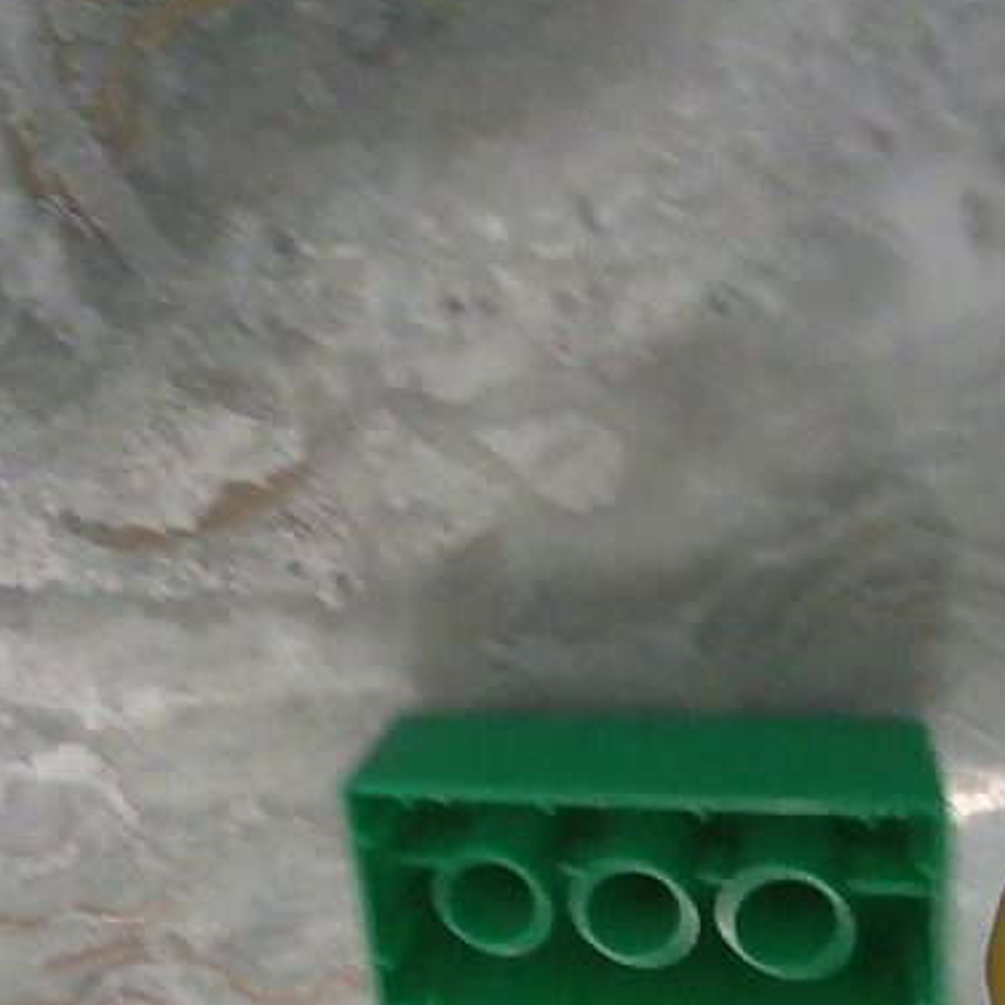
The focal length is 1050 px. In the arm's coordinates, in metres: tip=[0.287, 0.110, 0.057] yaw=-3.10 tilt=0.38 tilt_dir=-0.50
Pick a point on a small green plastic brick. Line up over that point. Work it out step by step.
Small green plastic brick: pixel (688, 883)
Going straight down, the gripper lands at: (550, 802)
Gap right in the picture ≈ 0.016 m
Gap up in the picture ≈ -0.007 m
Picture right, in the arm's axes = (cos(yaw), sin(yaw)) = (cos(-3.10), sin(-3.10)) = (-0.999, -0.042)
Picture up, in the arm's axes = (-sin(yaw), cos(yaw)) = (0.042, -0.999)
Move = gap right × picture right + gap up × picture up = 0.016 × (-0.999, -0.042) + (-0.007) × (0.042, -0.999) = (-0.016, 0.006) m
Goal = tip + move = (0.287, 0.110) + (-0.016, 0.006) = (0.271, 0.116) m
Distance to move = √((-0.016)² + 0.006²) = 0.017 m
Lined up to begin with (within 0.02 m)? 0.017 < 0.02, so yes
